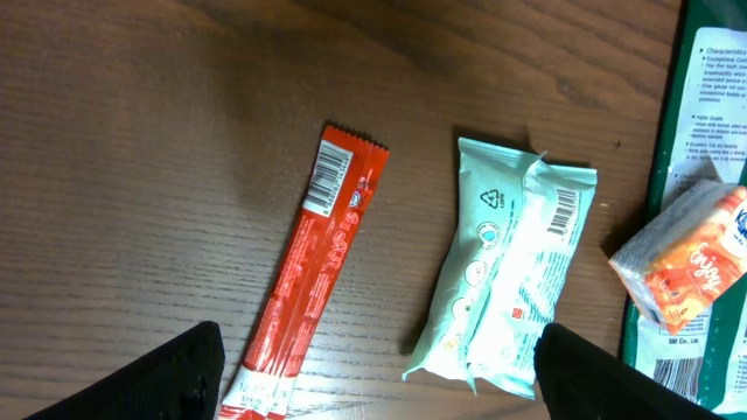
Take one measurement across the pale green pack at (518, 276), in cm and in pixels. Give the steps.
True span: about 6.6 cm
Edge pixels: (445, 259), (563, 287)
Span in pixels = sqrt((563 - 445)^2 + (287 - 259)^2) = 121 px
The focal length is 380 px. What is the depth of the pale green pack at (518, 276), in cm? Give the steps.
Distance from the camera = focal length * true span / span in pixels = 380 * 6.6 / 121 = 20.7 cm
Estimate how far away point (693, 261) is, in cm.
19.6
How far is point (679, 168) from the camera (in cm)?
21.5
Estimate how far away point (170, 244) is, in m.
0.18
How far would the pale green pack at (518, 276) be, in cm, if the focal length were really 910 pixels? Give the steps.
Distance from the camera = focal length * true span / span in pixels = 910 * 6.6 / 121 = 49.6 cm
